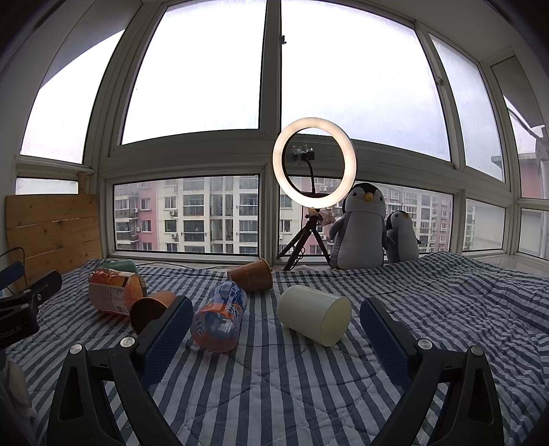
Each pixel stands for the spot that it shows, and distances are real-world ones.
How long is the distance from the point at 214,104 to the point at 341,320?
78.7cm

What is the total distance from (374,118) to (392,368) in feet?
2.99

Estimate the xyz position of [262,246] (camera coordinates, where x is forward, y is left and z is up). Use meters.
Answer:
(0.731, 0.046, -0.032)

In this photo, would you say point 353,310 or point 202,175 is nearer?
point 353,310

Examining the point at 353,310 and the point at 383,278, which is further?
the point at 383,278

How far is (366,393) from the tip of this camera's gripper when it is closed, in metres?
0.17

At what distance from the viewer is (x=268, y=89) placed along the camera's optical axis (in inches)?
24.85

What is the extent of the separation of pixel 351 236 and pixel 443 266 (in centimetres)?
33.4

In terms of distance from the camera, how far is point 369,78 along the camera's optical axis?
670mm

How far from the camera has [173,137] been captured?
0.64 meters

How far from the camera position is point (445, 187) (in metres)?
0.71

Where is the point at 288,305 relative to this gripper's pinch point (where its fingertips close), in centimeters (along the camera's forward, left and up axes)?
(17.7, -1.8, -6.6)

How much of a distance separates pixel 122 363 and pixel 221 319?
205 mm

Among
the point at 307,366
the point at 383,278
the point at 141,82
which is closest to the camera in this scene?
the point at 307,366

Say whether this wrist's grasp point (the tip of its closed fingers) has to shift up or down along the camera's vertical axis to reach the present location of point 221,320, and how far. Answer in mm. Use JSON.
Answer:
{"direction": "down", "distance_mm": 68}

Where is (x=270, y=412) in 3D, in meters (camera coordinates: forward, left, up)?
(0.153, 0.005, -0.170)

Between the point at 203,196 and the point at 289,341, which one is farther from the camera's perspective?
the point at 203,196

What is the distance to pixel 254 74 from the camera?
2.088ft

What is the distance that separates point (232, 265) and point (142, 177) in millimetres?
495

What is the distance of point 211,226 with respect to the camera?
2.512ft

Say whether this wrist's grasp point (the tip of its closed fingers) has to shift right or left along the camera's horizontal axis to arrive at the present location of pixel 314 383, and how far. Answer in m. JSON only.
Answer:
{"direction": "right", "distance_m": 0.043}

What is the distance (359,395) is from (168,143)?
841mm

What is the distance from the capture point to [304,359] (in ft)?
0.79

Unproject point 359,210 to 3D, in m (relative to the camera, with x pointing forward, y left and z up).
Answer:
(0.638, -0.266, 0.085)

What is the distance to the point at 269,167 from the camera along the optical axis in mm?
671

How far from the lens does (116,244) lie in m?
0.75

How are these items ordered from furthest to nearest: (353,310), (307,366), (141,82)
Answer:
1. (141,82)
2. (353,310)
3. (307,366)
